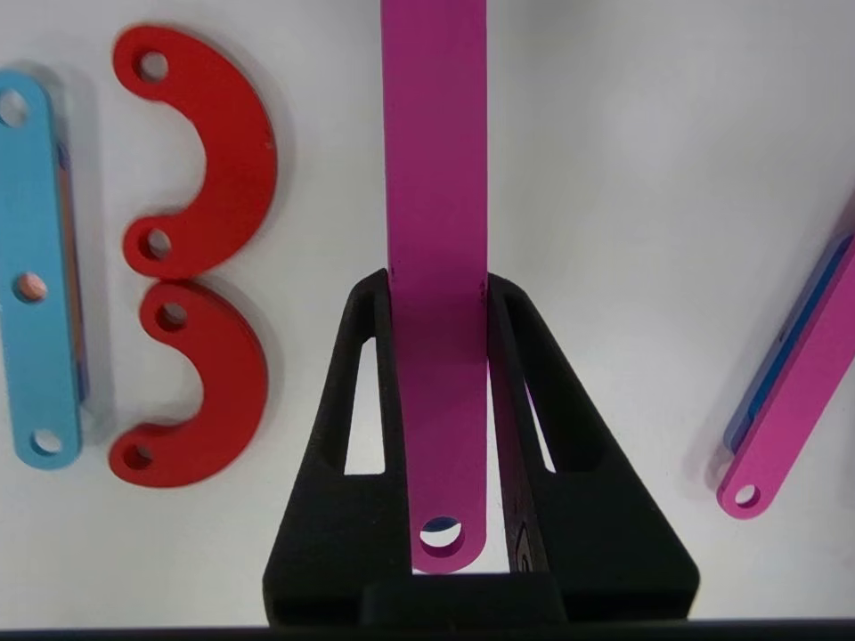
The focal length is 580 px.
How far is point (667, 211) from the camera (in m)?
0.19
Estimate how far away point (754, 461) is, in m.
0.20
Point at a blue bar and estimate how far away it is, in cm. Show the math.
Pixel: (28, 267)
Edges: (11, 69), (61, 467)
Size in the image = √((61 − 11)² + (467 − 69)²) = 401 px
Actual size ≈ 11.9 cm
Distance = focal length × actual size / size in the image = 580 × 11.9 / 401 = 17.2 cm
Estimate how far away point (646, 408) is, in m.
0.20
